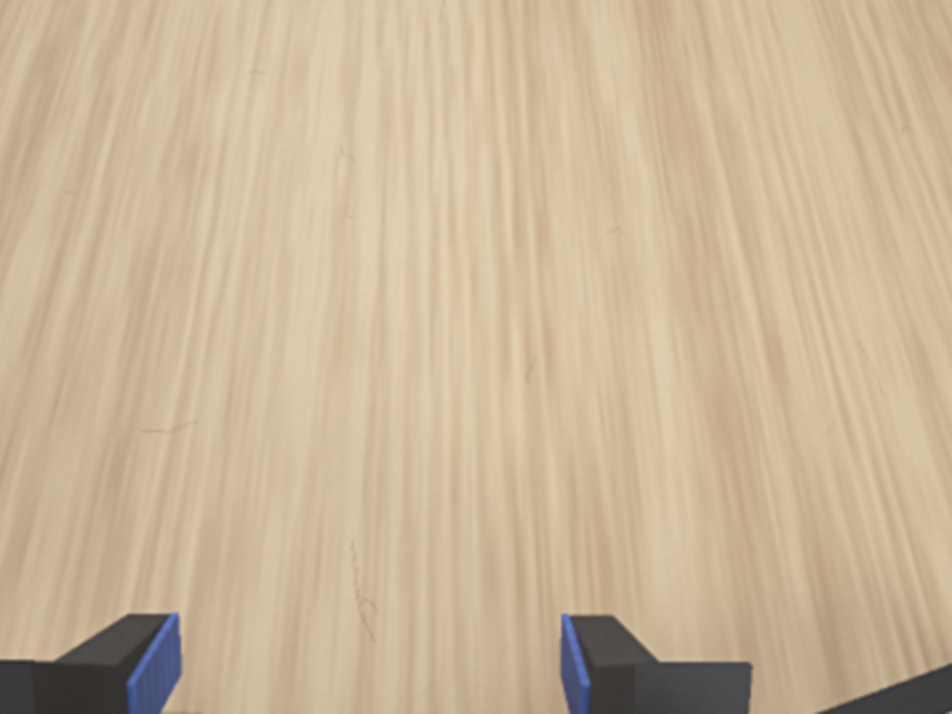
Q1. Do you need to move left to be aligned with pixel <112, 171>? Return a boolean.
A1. True

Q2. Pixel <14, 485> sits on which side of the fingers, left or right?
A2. left

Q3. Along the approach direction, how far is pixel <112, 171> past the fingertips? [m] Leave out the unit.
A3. 0.069

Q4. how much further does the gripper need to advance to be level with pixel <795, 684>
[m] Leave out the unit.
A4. 0.008

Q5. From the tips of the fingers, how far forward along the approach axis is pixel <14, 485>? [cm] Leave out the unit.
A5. 2.3

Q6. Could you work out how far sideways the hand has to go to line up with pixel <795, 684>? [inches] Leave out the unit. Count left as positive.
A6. -2.5

